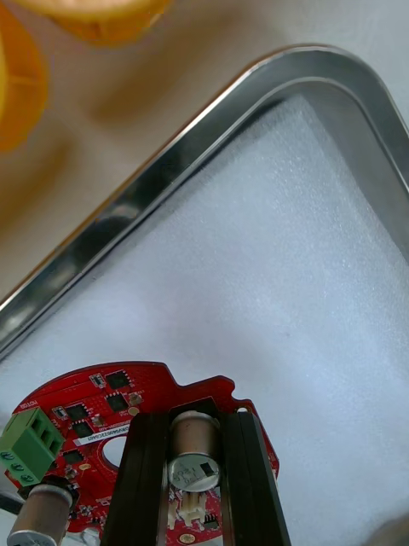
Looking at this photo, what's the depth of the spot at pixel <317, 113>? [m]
Roughly 0.139 m.
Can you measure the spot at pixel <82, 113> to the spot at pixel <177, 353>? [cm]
Roughly 12.5 cm.
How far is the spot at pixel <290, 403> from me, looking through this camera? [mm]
Roughly 210 mm.
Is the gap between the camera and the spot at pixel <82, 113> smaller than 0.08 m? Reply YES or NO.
NO.
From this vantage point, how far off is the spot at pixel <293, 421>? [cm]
Roughly 21.7 cm.
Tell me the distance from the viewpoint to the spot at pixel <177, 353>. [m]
Roughly 0.182 m.
